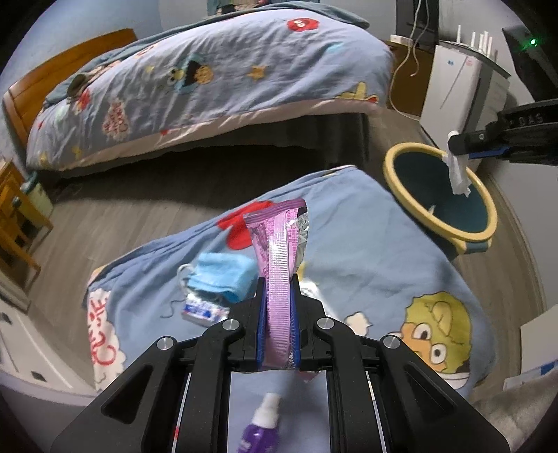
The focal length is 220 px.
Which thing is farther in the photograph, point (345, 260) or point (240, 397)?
point (345, 260)

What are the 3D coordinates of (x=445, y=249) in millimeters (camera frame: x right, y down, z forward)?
(251, 29, 252)

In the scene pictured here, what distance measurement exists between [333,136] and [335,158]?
0.216ft

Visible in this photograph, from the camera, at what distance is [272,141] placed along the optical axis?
1.776 feet

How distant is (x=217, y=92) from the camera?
0.437m

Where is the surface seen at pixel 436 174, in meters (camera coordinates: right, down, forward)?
(0.369, -0.131, 0.392)

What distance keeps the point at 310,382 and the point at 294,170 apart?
2.173 feet

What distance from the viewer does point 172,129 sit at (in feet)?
1.669

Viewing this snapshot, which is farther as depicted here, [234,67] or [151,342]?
[234,67]

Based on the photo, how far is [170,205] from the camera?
661 millimetres

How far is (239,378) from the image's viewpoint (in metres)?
0.181

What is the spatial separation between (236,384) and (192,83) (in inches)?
24.82

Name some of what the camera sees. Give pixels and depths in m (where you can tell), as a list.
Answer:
- pink wrapper (279, 265)
- purple spray bottle (262, 429)
- bin (412, 157): 0.383 m
- small packet (204, 310): 0.220 m
- blue mask (223, 279): 0.218 m
- quilt (366, 265): 0.249 m

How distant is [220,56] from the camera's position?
0.389m

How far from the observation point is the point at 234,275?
213 mm

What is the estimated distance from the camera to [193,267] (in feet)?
0.811

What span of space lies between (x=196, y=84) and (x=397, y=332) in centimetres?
65.2

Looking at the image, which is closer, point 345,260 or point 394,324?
point 394,324
